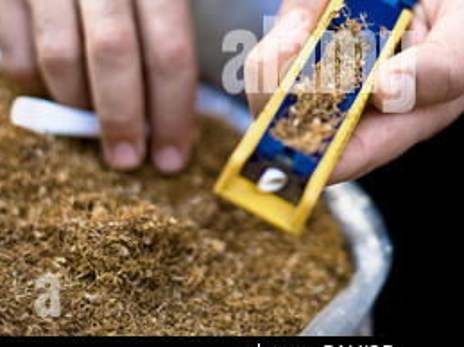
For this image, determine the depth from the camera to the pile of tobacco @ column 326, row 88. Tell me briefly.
About 27.2 centimeters.
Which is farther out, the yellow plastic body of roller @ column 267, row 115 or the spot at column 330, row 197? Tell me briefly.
Farther: the spot at column 330, row 197
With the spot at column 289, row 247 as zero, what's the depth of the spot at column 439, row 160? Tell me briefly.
I'd say 11.6 centimeters.
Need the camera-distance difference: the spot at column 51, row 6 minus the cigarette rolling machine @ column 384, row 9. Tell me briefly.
The spot at column 51, row 6 is 4.8 centimeters farther back.
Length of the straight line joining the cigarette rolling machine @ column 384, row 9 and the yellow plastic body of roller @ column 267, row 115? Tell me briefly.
Roughly 6.3 centimeters in a straight line.
